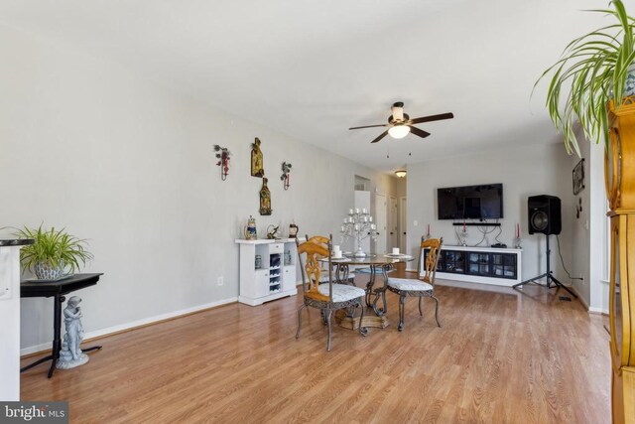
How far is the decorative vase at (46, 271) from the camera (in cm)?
229.1
